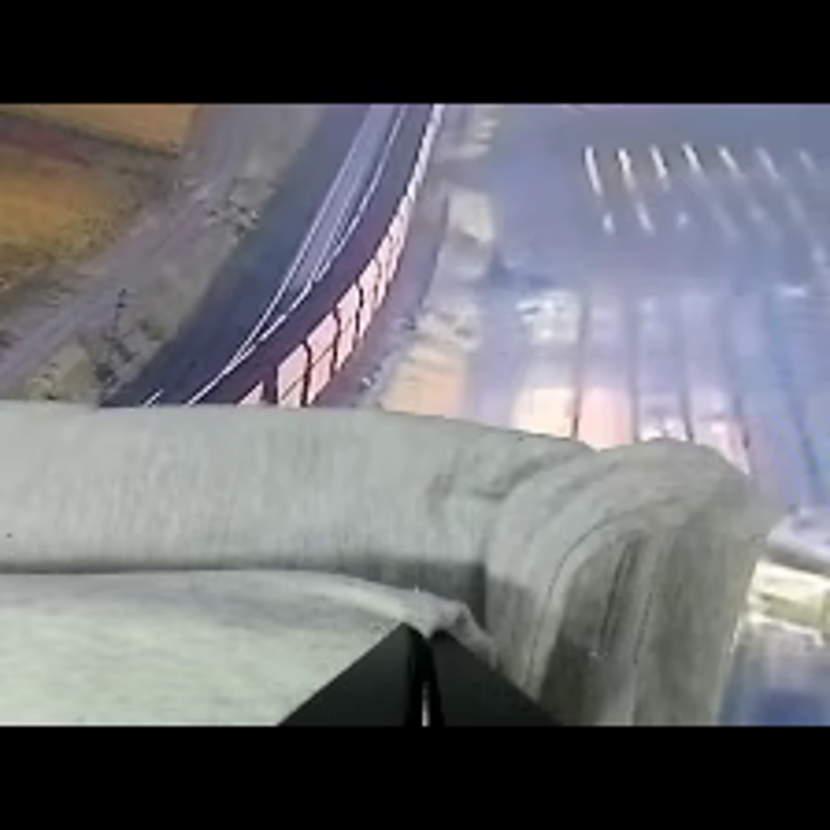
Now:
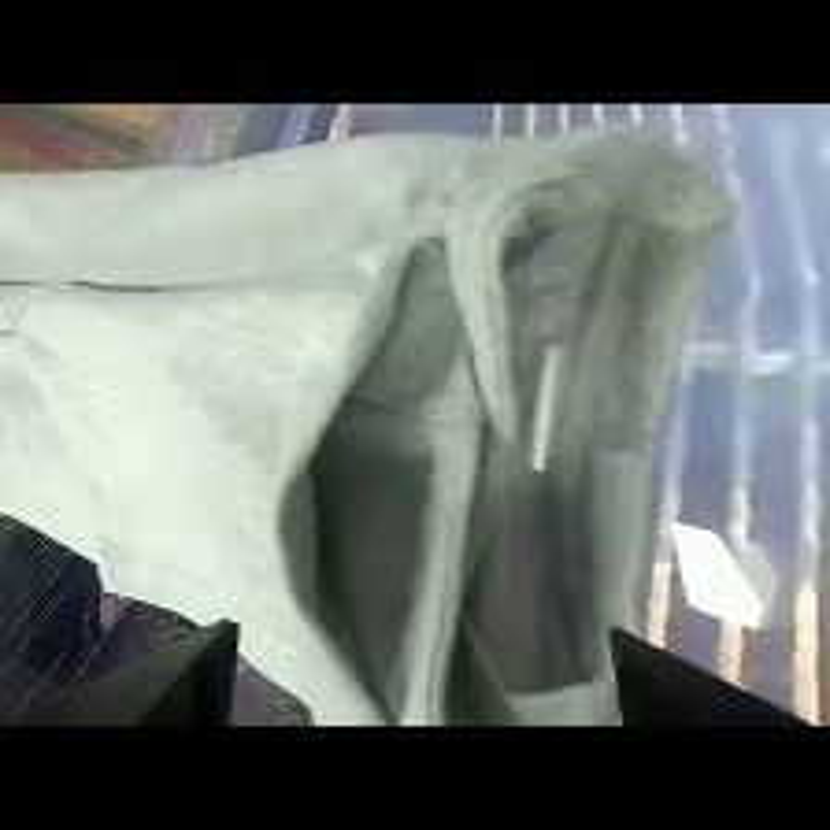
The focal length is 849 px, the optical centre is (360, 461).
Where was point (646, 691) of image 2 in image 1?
on the gripper
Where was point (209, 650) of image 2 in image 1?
on the gripper
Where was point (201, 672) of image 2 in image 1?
on the gripper
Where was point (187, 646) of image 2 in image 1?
on the gripper
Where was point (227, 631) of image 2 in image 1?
on the gripper
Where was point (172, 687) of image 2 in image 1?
on the gripper
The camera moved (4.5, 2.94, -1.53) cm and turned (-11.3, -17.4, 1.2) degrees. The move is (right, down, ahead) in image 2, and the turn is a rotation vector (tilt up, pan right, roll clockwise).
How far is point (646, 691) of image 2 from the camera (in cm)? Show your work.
In image 1: it moves with the camera, so can't triangulate
Depth ≈ 16.5 cm
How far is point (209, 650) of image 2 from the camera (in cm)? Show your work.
In image 1: it moves with the camera, so can't triangulate
Depth ≈ 17.3 cm
